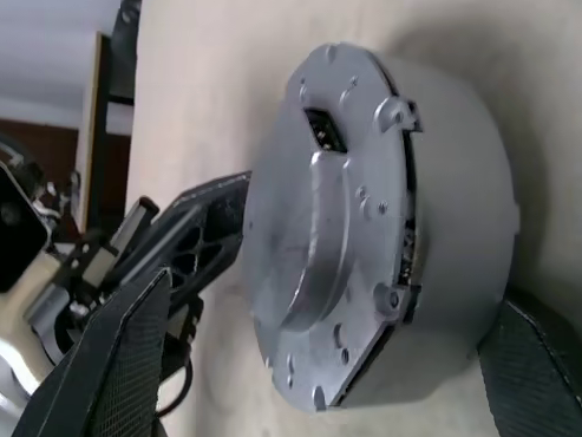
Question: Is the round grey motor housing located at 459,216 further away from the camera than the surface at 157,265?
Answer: No

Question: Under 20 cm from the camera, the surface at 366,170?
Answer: Yes

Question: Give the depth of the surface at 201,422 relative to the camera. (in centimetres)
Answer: 26.4

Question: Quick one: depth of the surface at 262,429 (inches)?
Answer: 7.5

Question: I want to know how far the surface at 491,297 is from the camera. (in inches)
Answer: 3.3

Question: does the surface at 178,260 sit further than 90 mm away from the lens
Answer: Yes

